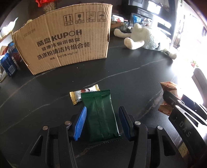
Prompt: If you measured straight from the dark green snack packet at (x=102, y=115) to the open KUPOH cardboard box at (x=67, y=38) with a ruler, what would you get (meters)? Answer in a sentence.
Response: The dark green snack packet at (x=102, y=115) and the open KUPOH cardboard box at (x=67, y=38) are 0.163 m apart.

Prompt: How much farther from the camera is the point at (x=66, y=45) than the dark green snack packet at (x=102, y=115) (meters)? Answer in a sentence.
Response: With the dark green snack packet at (x=102, y=115) set to zero depth, the point at (x=66, y=45) sits at 0.025 m.

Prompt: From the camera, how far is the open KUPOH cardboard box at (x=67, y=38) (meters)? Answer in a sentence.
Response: The distance from the camera to the open KUPOH cardboard box at (x=67, y=38) is 0.131 m.

